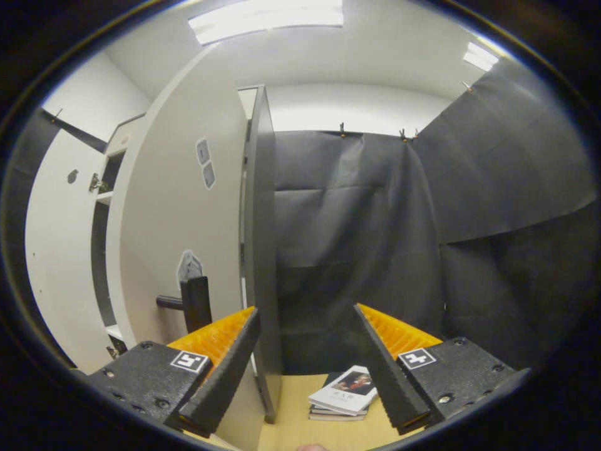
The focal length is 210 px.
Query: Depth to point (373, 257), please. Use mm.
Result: 811 mm.
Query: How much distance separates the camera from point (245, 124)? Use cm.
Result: 34.7 cm.
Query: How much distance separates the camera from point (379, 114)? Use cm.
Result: 106.0 cm.
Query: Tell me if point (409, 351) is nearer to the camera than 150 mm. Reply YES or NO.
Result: YES.
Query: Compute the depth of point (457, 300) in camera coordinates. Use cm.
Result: 62.9 cm.
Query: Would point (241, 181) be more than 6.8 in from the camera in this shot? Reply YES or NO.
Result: YES.
